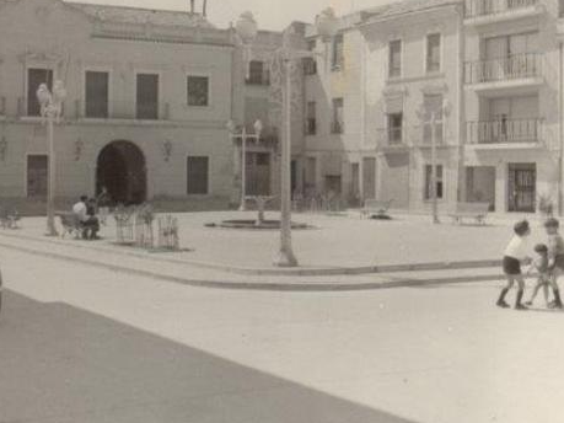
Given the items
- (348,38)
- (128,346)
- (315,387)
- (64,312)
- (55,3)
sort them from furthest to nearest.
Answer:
(348,38) → (55,3) → (64,312) → (128,346) → (315,387)

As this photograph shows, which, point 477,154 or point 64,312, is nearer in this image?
point 64,312

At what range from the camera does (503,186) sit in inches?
1482

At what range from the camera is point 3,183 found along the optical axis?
118 ft

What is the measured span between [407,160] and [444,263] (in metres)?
27.9

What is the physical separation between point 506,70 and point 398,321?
29571 millimetres

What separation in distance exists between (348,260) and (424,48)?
91.3ft

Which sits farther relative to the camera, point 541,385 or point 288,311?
point 288,311

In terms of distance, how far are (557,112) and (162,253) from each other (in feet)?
76.3

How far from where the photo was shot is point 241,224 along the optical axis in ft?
85.2

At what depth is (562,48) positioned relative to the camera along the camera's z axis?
35.0 metres

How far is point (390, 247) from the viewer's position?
61.5ft

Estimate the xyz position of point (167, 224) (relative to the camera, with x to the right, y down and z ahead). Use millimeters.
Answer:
(-2442, 274, 18823)

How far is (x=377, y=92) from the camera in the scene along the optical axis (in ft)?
147

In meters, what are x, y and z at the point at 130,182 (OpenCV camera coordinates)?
(-6.86, -1.31, 39.91)

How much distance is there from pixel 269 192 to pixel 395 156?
9.84 m

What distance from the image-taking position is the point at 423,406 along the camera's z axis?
626cm

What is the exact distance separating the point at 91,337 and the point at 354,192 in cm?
3806

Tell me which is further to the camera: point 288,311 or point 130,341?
point 288,311

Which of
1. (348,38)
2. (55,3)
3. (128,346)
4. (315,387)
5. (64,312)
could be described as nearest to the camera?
(315,387)

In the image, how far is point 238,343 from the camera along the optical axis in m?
8.62

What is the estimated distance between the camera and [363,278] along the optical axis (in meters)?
13.6

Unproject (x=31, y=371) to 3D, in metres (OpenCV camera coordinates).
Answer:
(-2.07, 1.32, 7.30)
